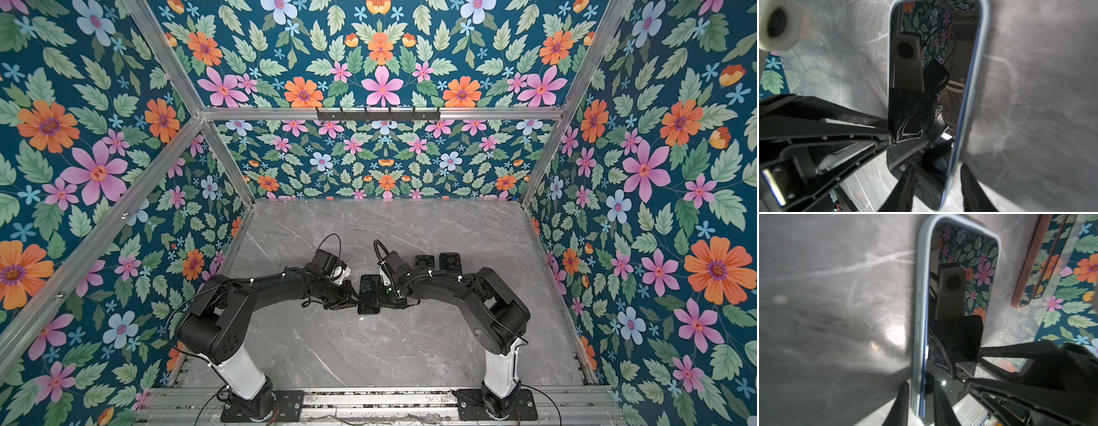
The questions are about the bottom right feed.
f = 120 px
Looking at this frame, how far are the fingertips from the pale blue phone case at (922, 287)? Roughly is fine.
7 centimetres from the fingertips.
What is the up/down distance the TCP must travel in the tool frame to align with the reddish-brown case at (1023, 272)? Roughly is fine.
Nudge it 7 centimetres up.
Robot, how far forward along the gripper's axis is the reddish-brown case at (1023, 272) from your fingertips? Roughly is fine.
12 centimetres ahead.
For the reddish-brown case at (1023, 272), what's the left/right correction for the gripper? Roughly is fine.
Roughly 15 centimetres to the right.
